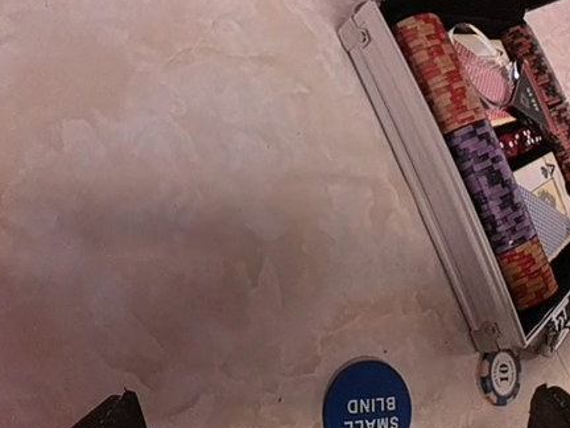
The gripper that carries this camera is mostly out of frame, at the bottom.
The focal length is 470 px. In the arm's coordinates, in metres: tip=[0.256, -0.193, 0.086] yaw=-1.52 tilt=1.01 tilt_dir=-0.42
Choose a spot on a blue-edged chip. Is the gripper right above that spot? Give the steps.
Blue-edged chip: pixel (499, 366)
Where the gripper would land: (204, 405)
Error right in the image ≈ 0.176 m
Error up in the image ≈ 0.012 m
Image right, in the arm's axes = (cos(yaw), sin(yaw)) = (cos(-1.52), sin(-1.52)) = (0.051, -0.999)
Image up, in the arm's axes = (-sin(yaw), cos(yaw)) = (0.999, 0.051)
Move = error right × image right + error up × image up = 0.176 × (0.051, -0.999) + 0.012 × (0.999, 0.051) = (0.021, -0.175) m
Target = tip + move = (0.256, -0.193) + (0.021, -0.175) = (0.277, -0.368) m
Length of the move = √(0.021² + (-0.175)²) = 0.176 m
Lined up (within 0.02 m)? 0.176 ≥ 0.02, so no
